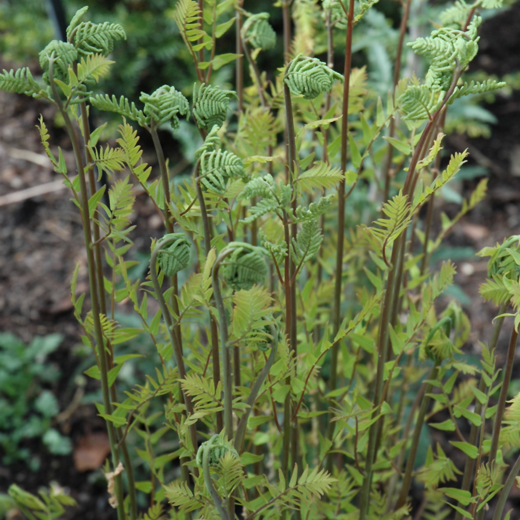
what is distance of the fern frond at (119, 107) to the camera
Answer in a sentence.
The z-distance from the camera to the fern frond at (119, 107) is 78.6 centimeters.
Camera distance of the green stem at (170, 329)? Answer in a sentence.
The z-distance from the camera to the green stem at (170, 329) is 83.2 centimeters.
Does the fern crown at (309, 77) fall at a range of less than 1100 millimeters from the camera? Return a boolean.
True
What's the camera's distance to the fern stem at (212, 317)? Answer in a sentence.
From the lens, the fern stem at (212, 317) is about 87.5 centimeters away.
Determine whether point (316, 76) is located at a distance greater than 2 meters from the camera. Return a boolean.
False
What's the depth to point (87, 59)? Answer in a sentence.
The z-distance from the camera to point (87, 59) is 81.4 centimeters.
